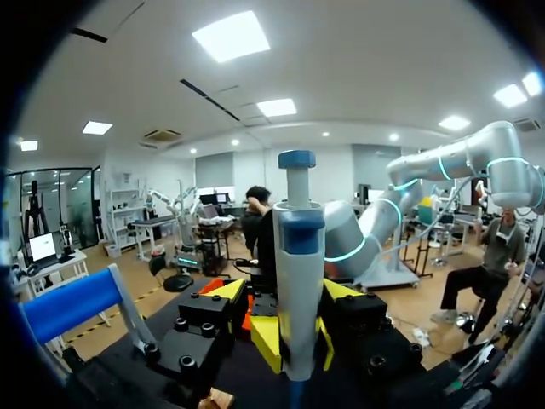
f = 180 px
Need depth of point <180, 77> from the camera.
a) 247 centimeters
b) 416 centimeters
c) 146 centimeters
c) 146 centimeters

Need depth of point <339, 239> from the camera.
a) 57 centimeters
b) 99 centimeters
c) 33 centimeters
d) 20 centimeters
c) 33 centimeters

Need depth of point <355, 115> from the camera.
a) 175 centimeters
b) 104 centimeters
c) 497 centimeters
d) 295 centimeters
d) 295 centimeters

